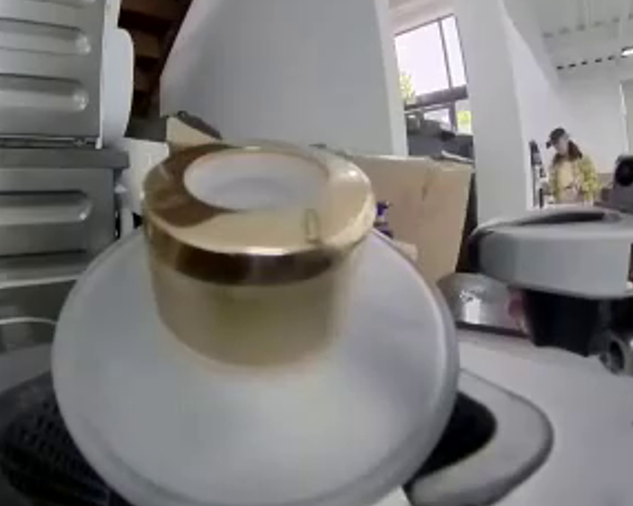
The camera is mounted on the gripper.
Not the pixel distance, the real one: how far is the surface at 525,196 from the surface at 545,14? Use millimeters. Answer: 3454 mm
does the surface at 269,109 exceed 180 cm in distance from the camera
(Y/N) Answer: N
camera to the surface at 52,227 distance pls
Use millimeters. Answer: 411 mm
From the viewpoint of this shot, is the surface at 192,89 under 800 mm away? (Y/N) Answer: N
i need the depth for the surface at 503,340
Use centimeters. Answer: 49.3 cm
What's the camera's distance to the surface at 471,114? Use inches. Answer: 60.5 in
